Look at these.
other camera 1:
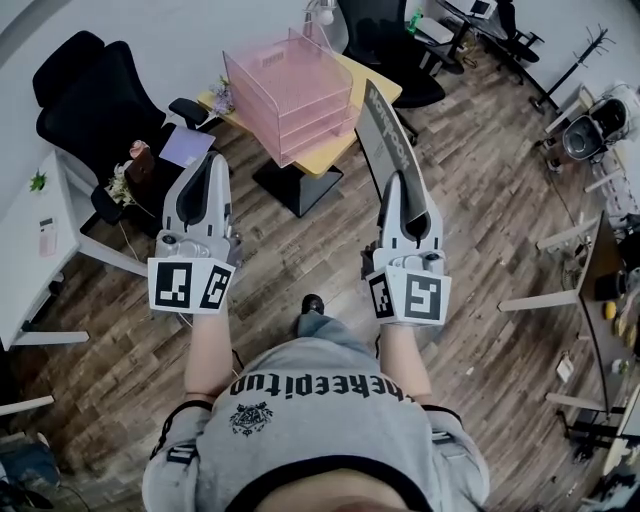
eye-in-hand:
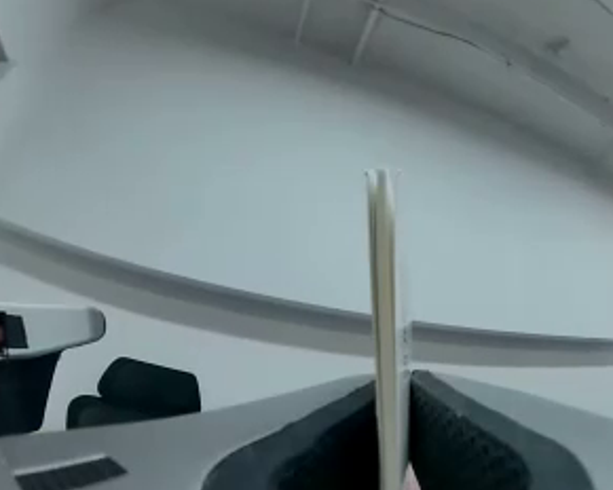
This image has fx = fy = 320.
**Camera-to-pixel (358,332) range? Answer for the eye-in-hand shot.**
roughly 1.4 meters

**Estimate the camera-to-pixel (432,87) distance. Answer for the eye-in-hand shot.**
roughly 2.0 meters

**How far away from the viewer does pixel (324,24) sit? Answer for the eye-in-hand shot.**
roughly 1.8 meters

